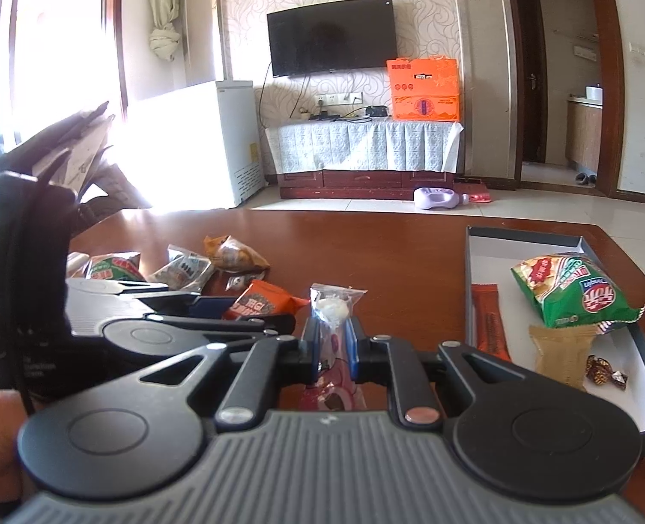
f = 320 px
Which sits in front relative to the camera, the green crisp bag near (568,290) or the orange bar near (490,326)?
the green crisp bag
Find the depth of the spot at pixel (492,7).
~142.2 centimetres
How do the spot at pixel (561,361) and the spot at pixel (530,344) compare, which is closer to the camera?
the spot at pixel (561,361)
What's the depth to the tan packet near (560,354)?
~18.0 centimetres
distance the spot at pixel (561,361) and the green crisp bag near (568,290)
~7.9 centimetres
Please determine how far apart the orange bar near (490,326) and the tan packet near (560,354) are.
~9.1 centimetres
